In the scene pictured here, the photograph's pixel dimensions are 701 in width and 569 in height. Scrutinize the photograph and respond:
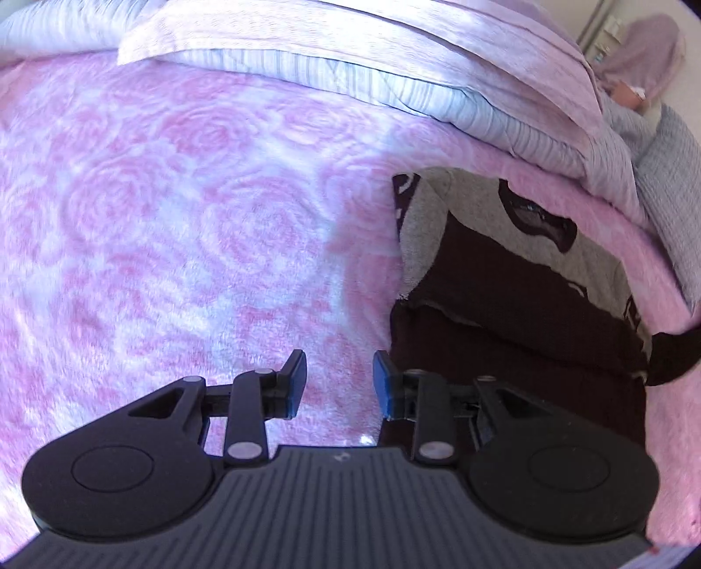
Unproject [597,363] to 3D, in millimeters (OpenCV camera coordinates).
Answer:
(290, 95, 276)

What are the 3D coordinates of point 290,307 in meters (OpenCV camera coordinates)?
(-0.037, 0.021, 0.241)

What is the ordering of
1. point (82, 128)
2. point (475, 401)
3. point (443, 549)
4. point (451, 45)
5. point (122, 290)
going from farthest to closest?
point (451, 45), point (82, 128), point (122, 290), point (475, 401), point (443, 549)

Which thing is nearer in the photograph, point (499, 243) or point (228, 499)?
point (228, 499)

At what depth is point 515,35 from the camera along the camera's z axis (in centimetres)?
29.8

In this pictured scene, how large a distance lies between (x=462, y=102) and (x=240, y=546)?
50.8 cm

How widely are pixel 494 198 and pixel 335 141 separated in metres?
0.208

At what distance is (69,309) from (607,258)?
647 millimetres

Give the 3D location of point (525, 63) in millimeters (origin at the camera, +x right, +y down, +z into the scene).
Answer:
(255, -296, 322)

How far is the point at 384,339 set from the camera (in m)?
0.246

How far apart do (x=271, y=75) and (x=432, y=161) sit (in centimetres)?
26.0

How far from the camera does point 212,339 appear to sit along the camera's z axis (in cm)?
21.1

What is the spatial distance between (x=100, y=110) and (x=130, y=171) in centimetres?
16.9

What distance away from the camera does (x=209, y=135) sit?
32.0 cm

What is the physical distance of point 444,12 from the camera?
30.1 centimetres

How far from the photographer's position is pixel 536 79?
0.333 metres

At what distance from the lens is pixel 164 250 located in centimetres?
23.7

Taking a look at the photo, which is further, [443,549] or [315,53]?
[315,53]

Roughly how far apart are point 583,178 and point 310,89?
1.665 feet

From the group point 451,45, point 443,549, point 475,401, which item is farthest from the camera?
point 451,45

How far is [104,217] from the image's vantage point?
236 mm

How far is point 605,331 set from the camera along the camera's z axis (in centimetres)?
29.9

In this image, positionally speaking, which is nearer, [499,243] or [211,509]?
[211,509]
